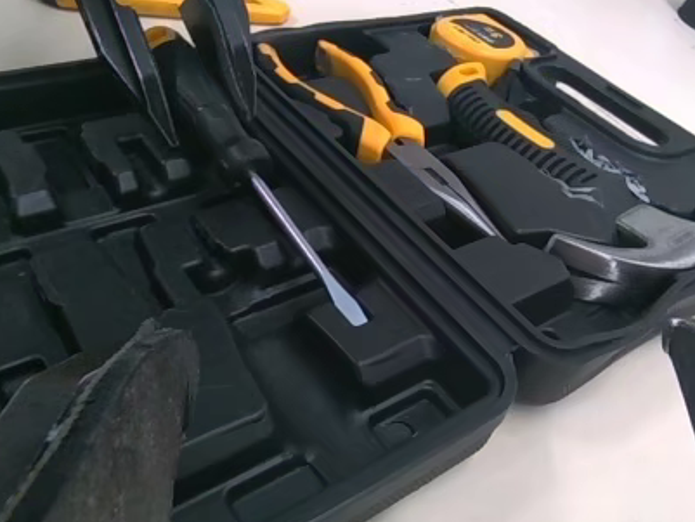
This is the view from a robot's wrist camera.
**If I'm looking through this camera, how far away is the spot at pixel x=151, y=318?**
Estimated at 20.7cm.

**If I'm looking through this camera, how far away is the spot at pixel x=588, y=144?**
Estimated at 31.4cm.

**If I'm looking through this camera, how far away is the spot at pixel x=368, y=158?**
Estimated at 28.4cm.

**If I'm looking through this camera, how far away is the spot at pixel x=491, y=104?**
Estimated at 31.8cm.

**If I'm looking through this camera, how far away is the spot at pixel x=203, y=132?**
Estimated at 26.4cm.

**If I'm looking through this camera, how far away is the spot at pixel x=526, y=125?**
Estimated at 30.9cm.

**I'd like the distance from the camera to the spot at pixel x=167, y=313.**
It's roughly 20.9cm from the lens.

